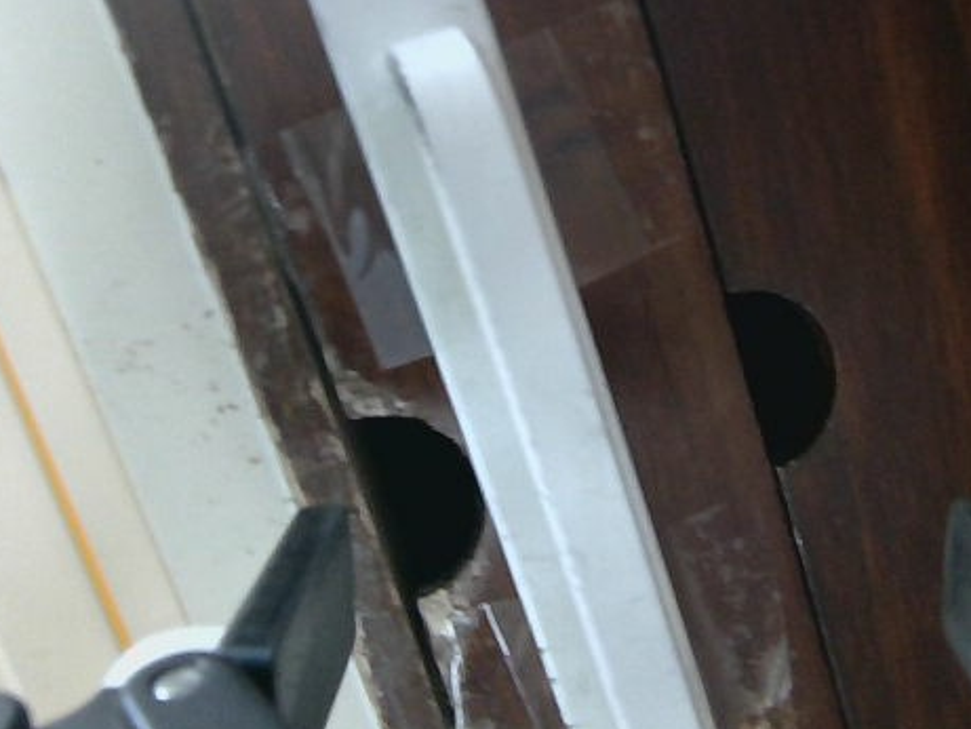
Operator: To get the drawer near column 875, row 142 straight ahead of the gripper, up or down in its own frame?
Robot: To aim directly at the drawer near column 875, row 142, the end effector must shift, in its own frame, up.
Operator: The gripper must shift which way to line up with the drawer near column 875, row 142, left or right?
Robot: Going by the photo, right.
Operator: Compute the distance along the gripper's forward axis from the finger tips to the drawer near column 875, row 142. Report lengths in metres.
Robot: 0.056 m or so.
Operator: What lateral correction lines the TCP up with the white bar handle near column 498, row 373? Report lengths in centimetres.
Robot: Roughly 2.5 cm to the left for the white bar handle near column 498, row 373.
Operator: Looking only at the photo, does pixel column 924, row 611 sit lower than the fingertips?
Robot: Yes.
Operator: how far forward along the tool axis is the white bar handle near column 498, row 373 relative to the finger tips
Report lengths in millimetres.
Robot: Roughly 10 mm ahead of the tips.
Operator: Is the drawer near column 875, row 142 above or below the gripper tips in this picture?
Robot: In the picture, the drawer near column 875, row 142 is above the gripper tips.
